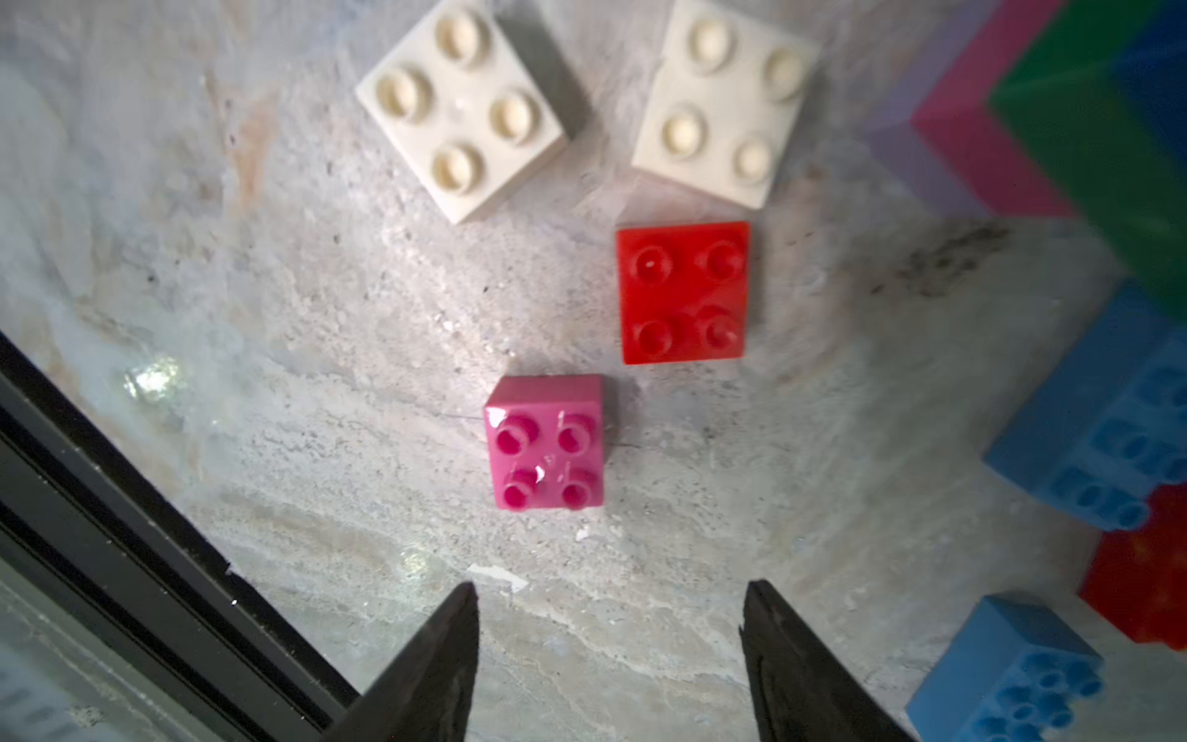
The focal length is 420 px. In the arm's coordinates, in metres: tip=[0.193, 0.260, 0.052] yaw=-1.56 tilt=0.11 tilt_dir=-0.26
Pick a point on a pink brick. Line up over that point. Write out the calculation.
Pink brick: pixel (546, 443)
Spot straight below the gripper: (603, 472)
Gap right in the image ~ -0.017 m
Gap up in the image ~ 0.022 m
Image right, in the arm's axes = (cos(yaw), sin(yaw)) = (cos(-1.56), sin(-1.56)) = (0.011, -1.000)
Image up, in the arm's axes = (-sin(yaw), cos(yaw)) = (1.000, 0.011)
Move = gap right * image right + gap up * image up = -0.017 * (0.011, -1.000) + 0.022 * (1.000, 0.011) = (0.022, 0.017) m
New position = tip + move = (0.193, 0.260) + (0.022, 0.017) = (0.215, 0.277) m
Distance to move = sqrt(0.022**2 + 0.017**2) = 0.028 m
Lined up already (within 0.02 m)? 0.028 >= 0.02, so no
